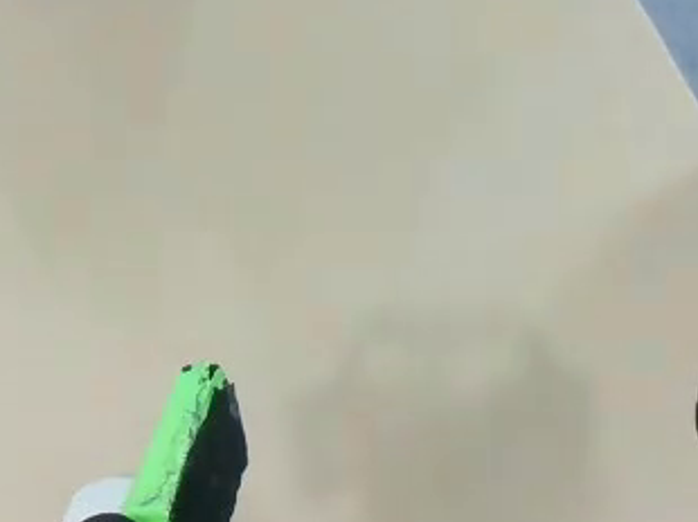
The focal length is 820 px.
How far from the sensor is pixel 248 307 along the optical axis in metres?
0.481

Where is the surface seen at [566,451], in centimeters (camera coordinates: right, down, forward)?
(12.8, 11.6, 47.0)

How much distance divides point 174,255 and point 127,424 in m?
0.105

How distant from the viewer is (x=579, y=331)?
1.578ft

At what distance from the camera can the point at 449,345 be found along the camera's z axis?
1.572 feet

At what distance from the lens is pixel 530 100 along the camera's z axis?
0.505 metres

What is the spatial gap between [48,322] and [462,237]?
0.257 meters

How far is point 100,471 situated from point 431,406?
0.656ft

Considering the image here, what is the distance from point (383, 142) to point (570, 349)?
0.559 feet

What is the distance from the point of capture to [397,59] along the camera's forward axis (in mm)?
508

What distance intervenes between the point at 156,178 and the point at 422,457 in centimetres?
23.1

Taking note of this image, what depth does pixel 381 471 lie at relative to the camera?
467 millimetres

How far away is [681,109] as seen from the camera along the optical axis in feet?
1.661

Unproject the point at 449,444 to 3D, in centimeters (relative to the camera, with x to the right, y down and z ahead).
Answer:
(5.8, 10.8, 47.0)

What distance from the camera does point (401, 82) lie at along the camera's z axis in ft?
1.658

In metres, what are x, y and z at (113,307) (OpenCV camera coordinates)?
(-0.141, 0.029, 0.479)

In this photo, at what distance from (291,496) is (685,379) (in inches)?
9.82

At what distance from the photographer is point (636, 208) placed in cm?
49.4
